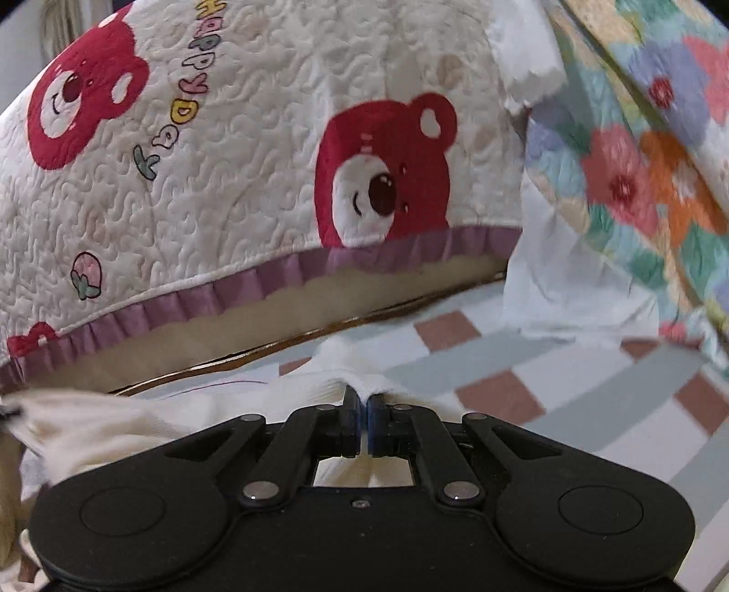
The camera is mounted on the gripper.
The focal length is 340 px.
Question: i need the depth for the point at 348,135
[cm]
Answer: It's 33.7 centimetres away.

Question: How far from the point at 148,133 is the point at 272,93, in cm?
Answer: The distance is about 16.0 centimetres.

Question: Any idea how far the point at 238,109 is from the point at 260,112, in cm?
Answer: It comes to 2.8 centimetres.

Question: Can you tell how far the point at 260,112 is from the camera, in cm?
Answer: The point at 260,112 sits about 33.0 centimetres away.

